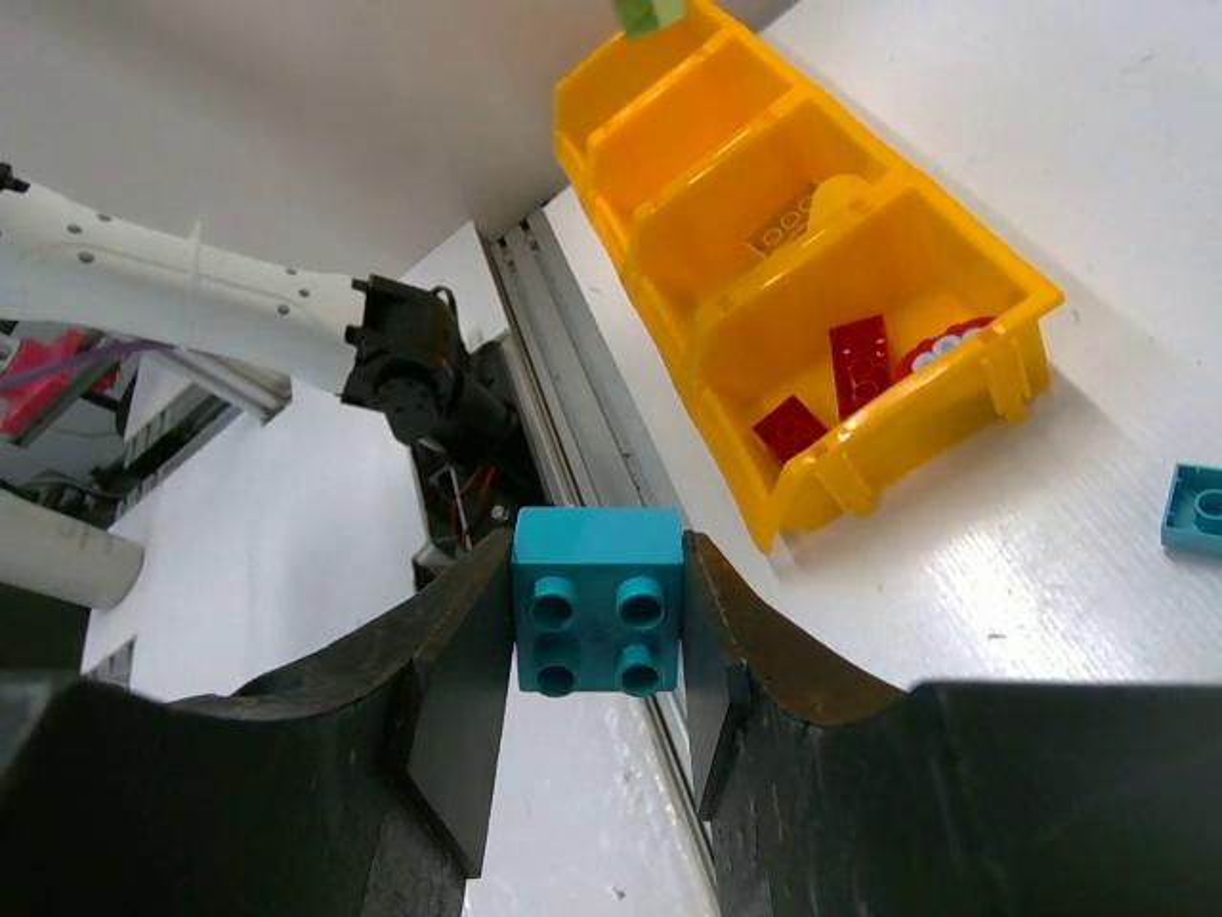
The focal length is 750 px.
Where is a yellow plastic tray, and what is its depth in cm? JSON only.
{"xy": [760, 224], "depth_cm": 52.1}
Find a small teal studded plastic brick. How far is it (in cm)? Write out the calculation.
Pixel: (596, 572)
Endpoints: (597, 509), (597, 690)
Size in pixels = 690 - 509 = 181 px
True size ≈ 3.4 cm
Depth = focal length · true size / size in pixels = 750 · 3.4 / 181 = 14.1 cm
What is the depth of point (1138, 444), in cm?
34.7
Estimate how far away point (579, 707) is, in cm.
43.7
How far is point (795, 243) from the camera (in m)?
0.413
